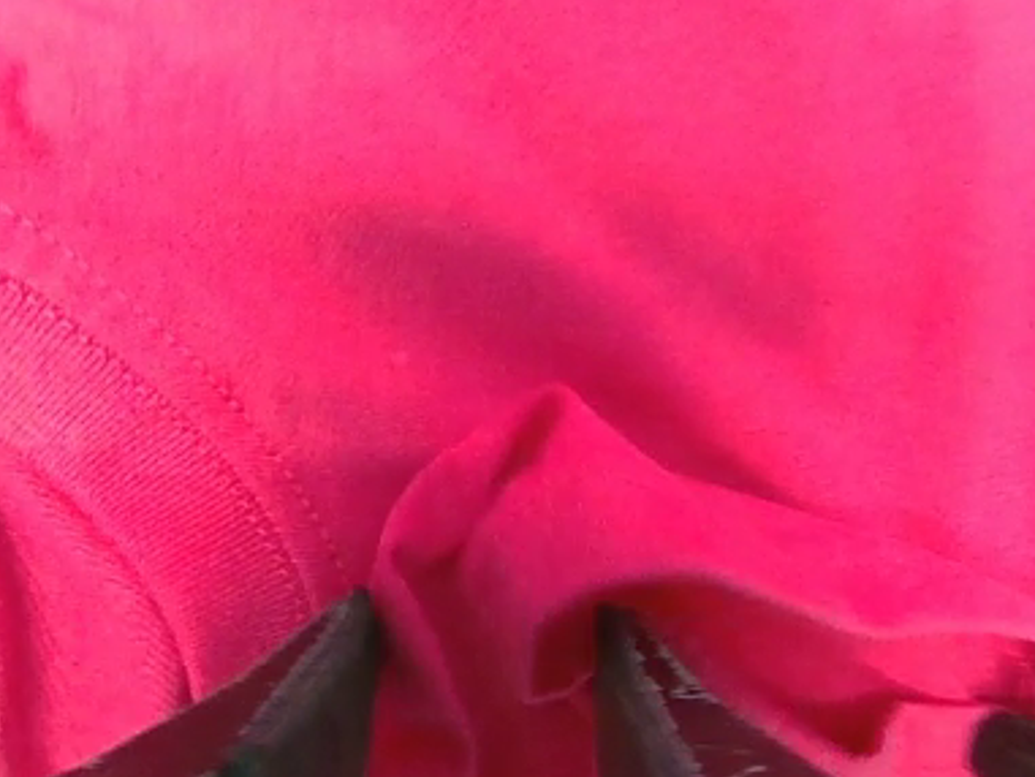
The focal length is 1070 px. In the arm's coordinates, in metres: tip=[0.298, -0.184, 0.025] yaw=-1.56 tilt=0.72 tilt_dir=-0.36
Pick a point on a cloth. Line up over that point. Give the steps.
Cloth: at (848, 245)
Going straight down, the gripper lands at: (480, 624)
Gap right in the picture ≈ 0.061 m
Gap up in the picture ≈ 0.052 m
Picture right, in the arm's axes = (cos(yaw), sin(yaw)) = (cos(-1.56), sin(-1.56)) = (0.011, -1.000)
Picture up, in the arm's axes = (-sin(yaw), cos(yaw)) = (1.000, 0.011)
Move = gap right × picture right + gap up × picture up = 0.061 × (0.011, -1.000) + 0.052 × (1.000, 0.011) = (0.053, -0.060) m
New position = tip + move = (0.298, -0.184) + (0.053, -0.060) = (0.351, -0.244) m
Length of the move = √(0.053² + (-0.060)²) = 0.080 m
Lined up to begin with (within 0.02 m)? 0.080 ≥ 0.02, so no
